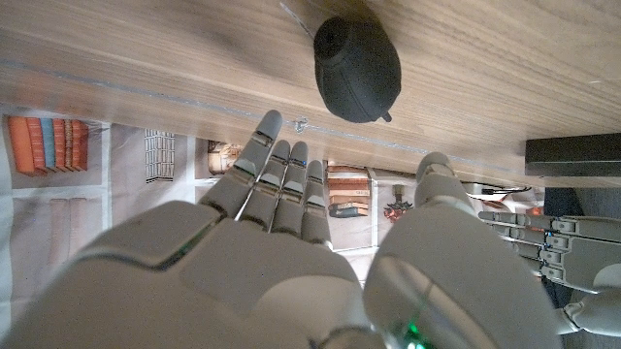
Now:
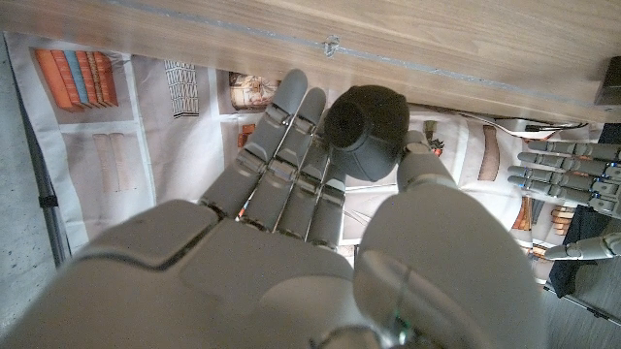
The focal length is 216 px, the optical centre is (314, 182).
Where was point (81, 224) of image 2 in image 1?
[7, 305]
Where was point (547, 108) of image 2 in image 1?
[494, 175]
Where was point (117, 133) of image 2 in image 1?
[80, 198]
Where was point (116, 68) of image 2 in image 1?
[93, 135]
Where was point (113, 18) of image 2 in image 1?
[97, 95]
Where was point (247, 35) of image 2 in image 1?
[225, 113]
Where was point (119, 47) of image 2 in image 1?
[100, 117]
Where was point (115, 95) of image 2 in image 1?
[86, 160]
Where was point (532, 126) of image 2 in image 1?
[486, 190]
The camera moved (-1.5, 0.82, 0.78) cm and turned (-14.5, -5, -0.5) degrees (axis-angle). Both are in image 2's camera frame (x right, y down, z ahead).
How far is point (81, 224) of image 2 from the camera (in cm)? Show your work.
In image 1: (7, 305)
Lens distortion: small, but non-square pixels can throw off triangulation
Depth by eye ~ 54.6 cm
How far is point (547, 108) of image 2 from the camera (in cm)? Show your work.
In image 1: (494, 175)
Lens distortion: small
Without the rotation = (494, 175) rotated by (14.5, 5, 0.5) degrees = (538, 117)
Disparity in x = 538 - 547 = -9 px, too small to triangulate
Depth by eye ~ 50.5 cm
